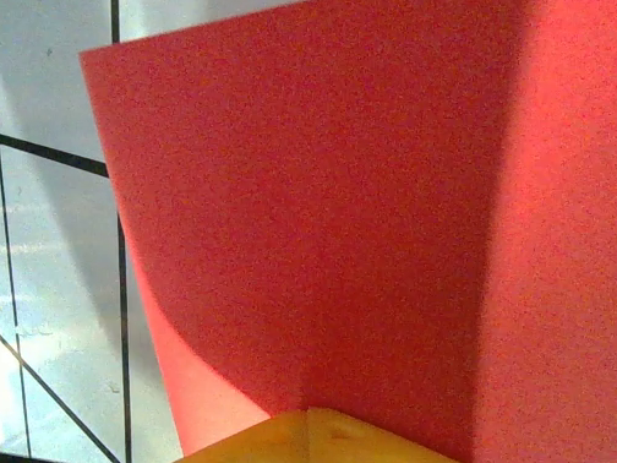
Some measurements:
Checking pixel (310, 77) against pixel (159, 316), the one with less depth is pixel (310, 77).
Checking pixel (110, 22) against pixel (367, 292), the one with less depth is pixel (367, 292).
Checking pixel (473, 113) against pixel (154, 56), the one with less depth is pixel (473, 113).
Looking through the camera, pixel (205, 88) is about 9.6 centimetres away.
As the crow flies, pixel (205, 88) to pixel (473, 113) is 5.5 centimetres.
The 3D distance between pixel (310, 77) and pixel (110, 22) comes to 7.3 centimetres.
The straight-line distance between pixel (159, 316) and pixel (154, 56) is 6.2 centimetres.
